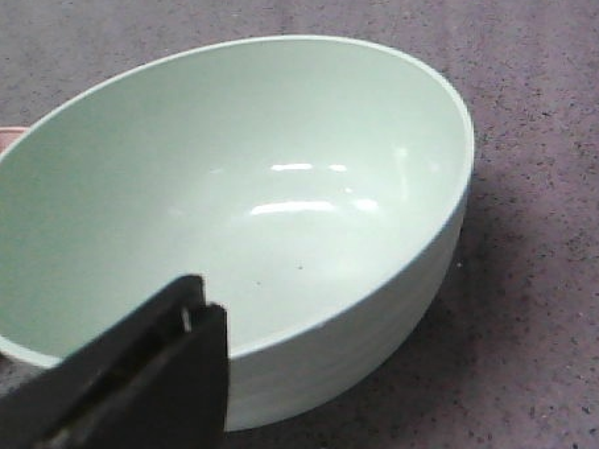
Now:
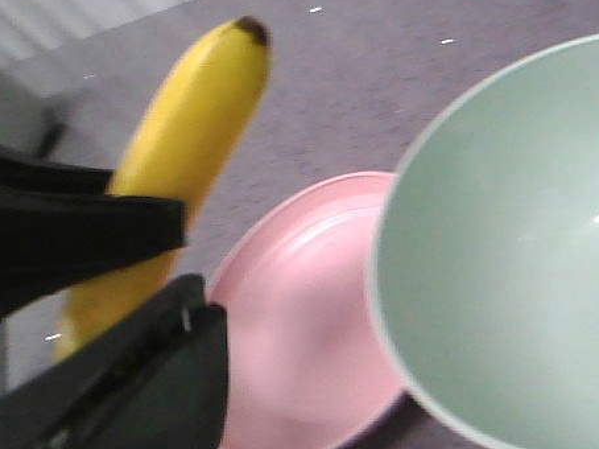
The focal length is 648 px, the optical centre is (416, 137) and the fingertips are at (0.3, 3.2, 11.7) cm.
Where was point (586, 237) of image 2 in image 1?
[241, 222]
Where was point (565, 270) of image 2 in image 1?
[213, 249]
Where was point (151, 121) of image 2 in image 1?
out of view
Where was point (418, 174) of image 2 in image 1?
[55, 134]
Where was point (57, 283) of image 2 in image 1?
out of view
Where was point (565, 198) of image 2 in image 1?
[230, 183]
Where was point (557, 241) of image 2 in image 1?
[212, 222]
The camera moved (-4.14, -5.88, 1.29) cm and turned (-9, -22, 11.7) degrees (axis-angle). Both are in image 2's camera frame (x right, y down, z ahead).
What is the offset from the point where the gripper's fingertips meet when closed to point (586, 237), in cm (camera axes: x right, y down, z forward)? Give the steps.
Match in image 1: (241, 222)
Lens distortion: small
Corrected for the turn = (241, 222) rotated by (9, 22, -11.7) degrees = (503, 126)
Disparity in y = 126 - 237 = -111 px
Pixels from centre = 126 - 137 = -11 px
Depth = (focal length * move down - pixels from centre * move ahead) / disparity = (648 * (-5.88) - (-11) * 1.29) / (-111) = (-3810.24 - (-14.19)) / (-111) = -3796.05 / (-111) = 34.2 cm
Right of the camera = (x - centre x) * depth / focal length = (586 - 416) * 34.2 / 648 = 9.0 cm
Down from the camera = (y - centre y) * depth / focal length = (237 - 137) * 34.2 / 648 = 5.3 cm
From the fingertips = (right, down, depth) - fingertips = (9.0, 5.3, 34.2) - (0.3, 3.2, 11.7) = (8.7, 2.1, 22.5) cm
If I closed now, would that point be between the fingertips? no
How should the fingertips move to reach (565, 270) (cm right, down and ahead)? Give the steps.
Match in image 1: (213, 249)
Lens distortion: small
Corrected for the turn = (213, 249) rotated by (9, 22, -11.7) degrees = (483, 155)
Disparity in y = 155 - 270 = -115 px
Pixels from centre = 155 - 137 = 18 px
Depth = (focal length * move down - pixels from centre * move ahead) / disparity = (648 * (-5.88) - 18 * 1.29) / (-115) = (-3810.24 - 23.22) / (-115) = -3833.46 / (-115) = 33.3 cm
Right of the camera = (x - centre x) * depth / focal length = (565 - 416) * 33.3 / 648 = 7.7 cm
Down from the camera = (y - centre y) * depth / focal length = (270 - 137) * 33.3 / 648 = 6.8 cm
From the fingertips = (right, down, depth) - fingertips = (7.7, 6.8, 33.3) - (0.3, 3.2, 11.7) = (7.4, 3.6, 21.6) cm
If I closed now, would that point be between the fingertips? no
